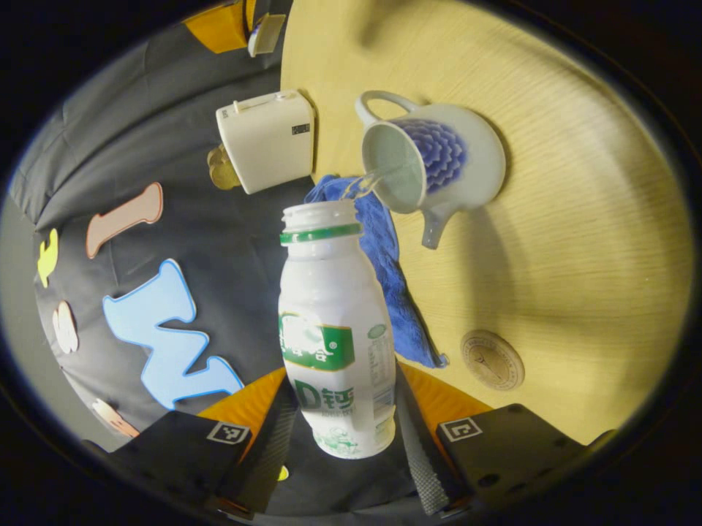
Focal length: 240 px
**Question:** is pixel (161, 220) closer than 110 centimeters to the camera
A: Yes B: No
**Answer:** A: Yes

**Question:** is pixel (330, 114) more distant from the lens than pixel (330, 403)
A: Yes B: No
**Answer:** A: Yes

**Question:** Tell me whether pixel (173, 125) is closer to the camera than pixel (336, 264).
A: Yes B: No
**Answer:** B: No

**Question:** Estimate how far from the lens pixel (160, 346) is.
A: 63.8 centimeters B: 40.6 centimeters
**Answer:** B: 40.6 centimeters

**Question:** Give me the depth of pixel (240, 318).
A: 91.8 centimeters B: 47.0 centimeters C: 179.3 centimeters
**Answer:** B: 47.0 centimeters

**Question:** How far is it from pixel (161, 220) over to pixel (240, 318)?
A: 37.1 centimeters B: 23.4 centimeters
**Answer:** A: 37.1 centimeters

